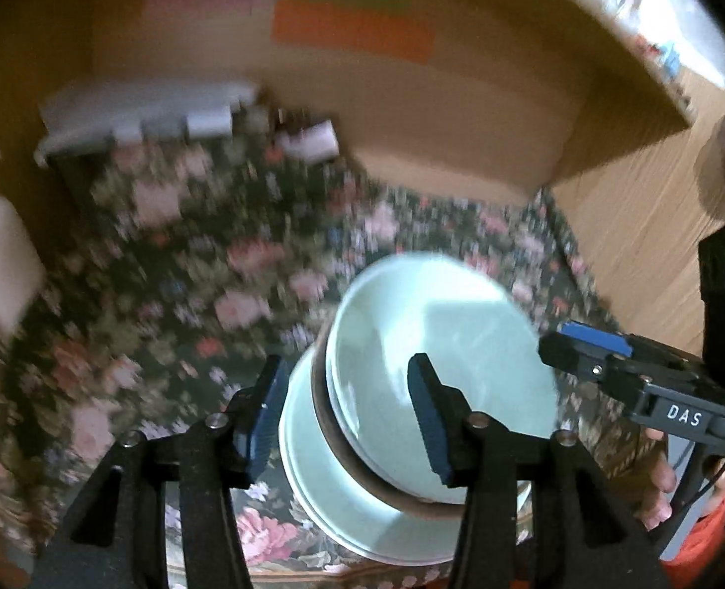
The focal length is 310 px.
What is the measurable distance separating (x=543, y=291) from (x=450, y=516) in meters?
0.36

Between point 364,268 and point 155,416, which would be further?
point 364,268

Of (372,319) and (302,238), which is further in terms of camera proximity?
(302,238)

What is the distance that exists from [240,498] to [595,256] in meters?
0.56

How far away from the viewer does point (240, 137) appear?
249 mm

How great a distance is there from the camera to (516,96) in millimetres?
355

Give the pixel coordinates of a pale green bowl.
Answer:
(441,362)

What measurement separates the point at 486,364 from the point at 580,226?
407mm

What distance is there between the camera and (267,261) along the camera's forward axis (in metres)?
0.29

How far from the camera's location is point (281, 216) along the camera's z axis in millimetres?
344

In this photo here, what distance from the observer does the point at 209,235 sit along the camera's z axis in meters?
0.29

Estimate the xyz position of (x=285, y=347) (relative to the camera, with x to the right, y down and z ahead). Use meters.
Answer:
(-0.062, 0.043, 0.239)

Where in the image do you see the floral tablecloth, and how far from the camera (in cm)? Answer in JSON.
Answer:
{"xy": [175, 262], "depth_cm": 26.2}

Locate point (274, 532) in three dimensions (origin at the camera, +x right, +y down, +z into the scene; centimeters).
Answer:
(-5.4, 15.5, 14.7)

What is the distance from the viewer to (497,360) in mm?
190

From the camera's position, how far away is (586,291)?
380mm

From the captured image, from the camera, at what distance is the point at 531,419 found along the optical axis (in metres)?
0.15

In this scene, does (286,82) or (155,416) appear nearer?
(155,416)

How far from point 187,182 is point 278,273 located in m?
0.13
